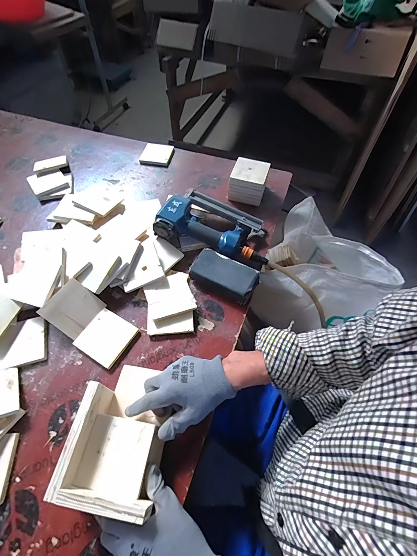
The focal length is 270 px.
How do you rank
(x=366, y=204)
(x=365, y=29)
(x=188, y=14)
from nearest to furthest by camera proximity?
(x=365, y=29), (x=188, y=14), (x=366, y=204)

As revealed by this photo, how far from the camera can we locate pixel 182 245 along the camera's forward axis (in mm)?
636

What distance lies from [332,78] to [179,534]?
1565mm

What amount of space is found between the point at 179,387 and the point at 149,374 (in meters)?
0.10

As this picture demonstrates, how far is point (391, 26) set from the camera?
1.03 m

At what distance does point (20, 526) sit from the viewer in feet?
1.26

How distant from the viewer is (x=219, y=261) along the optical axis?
23.32 inches

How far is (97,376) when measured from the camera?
49.6cm

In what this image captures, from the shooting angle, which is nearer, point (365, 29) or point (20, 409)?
point (20, 409)

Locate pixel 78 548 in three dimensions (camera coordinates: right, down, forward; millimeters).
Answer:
(-179, 372, 373)

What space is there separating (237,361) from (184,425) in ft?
0.40

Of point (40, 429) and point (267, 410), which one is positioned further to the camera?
point (267, 410)

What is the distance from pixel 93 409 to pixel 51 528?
0.17 metres

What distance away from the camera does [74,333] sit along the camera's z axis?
524 mm

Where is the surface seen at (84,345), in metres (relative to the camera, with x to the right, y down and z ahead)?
(-0.234, 0.127, 0.514)

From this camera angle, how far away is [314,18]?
3.332 feet

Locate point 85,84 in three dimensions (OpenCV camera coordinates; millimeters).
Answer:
(-902, -1426, 1996)

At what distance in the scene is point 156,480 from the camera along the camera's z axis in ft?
1.24

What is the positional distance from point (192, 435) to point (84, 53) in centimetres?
221.3

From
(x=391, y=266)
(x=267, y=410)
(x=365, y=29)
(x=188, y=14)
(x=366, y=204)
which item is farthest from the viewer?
(x=366, y=204)

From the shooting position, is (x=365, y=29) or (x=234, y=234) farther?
(x=365, y=29)

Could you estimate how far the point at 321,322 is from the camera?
672 millimetres

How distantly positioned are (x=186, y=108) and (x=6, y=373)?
1.47 meters
